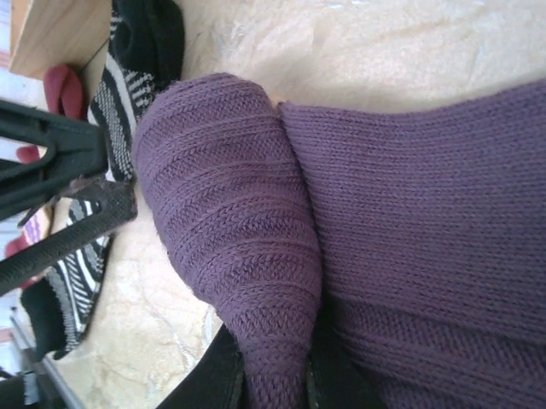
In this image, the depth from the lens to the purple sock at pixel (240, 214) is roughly 80mm.
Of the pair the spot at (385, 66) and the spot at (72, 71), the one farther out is the spot at (72, 71).
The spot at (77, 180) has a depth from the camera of 94mm.
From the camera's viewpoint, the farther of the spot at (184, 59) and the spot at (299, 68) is the spot at (184, 59).
